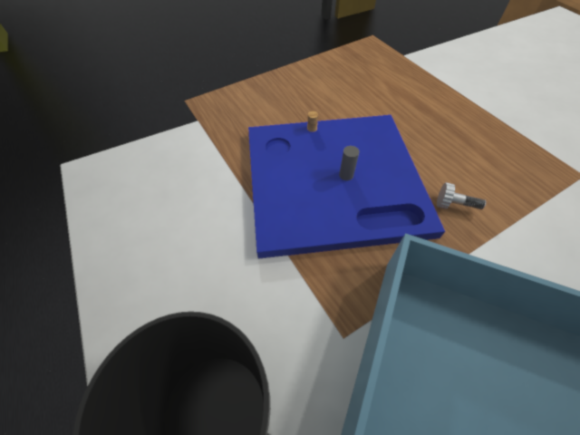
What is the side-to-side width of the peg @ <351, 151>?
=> 1.7 centimetres.
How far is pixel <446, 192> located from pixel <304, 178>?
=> 15.6 centimetres.
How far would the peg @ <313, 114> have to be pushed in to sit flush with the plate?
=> 2.3 centimetres.
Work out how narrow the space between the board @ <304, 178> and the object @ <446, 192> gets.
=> 0.9 centimetres.
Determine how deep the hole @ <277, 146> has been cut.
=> 0.4 centimetres.
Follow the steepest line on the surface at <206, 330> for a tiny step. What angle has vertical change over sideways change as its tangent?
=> 87 deg.
